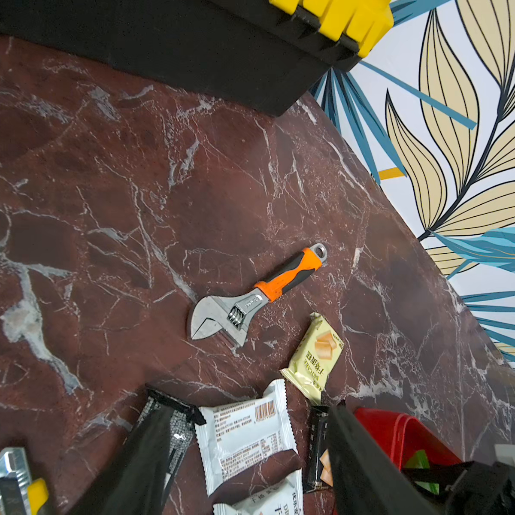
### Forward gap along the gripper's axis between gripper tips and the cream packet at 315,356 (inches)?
about 6.4 inches

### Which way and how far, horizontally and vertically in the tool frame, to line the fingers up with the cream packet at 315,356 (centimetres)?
right 7.2 centimetres, down 13.6 centimetres

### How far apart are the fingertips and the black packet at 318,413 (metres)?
about 0.225 metres

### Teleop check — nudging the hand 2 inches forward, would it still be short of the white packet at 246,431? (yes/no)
yes

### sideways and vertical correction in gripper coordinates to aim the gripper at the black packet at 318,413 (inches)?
right 2.8 inches, down 6.8 inches

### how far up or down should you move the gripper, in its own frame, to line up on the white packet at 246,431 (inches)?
down 5.6 inches

